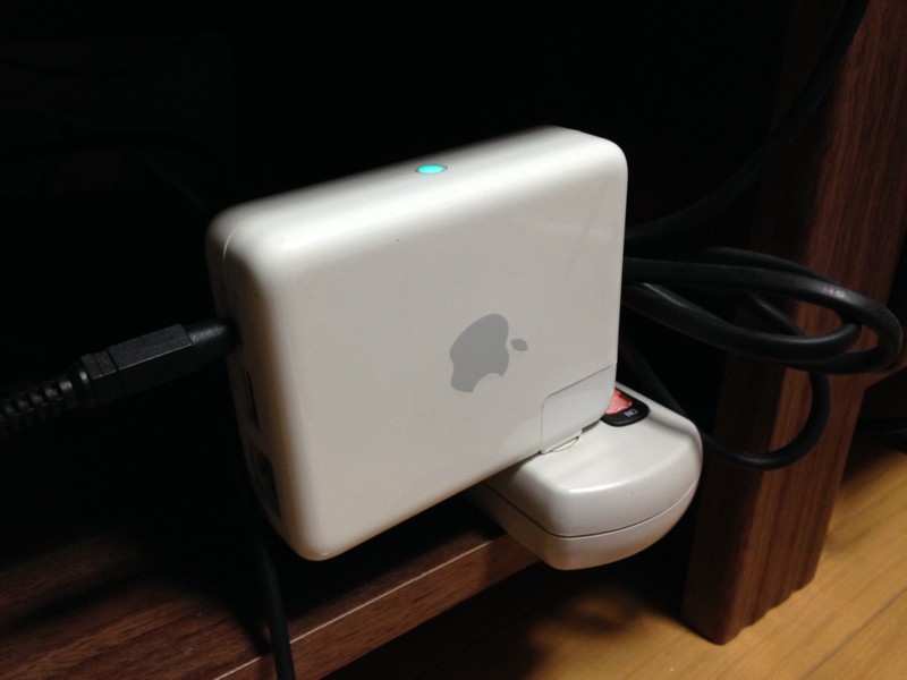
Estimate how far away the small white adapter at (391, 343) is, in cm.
19.5
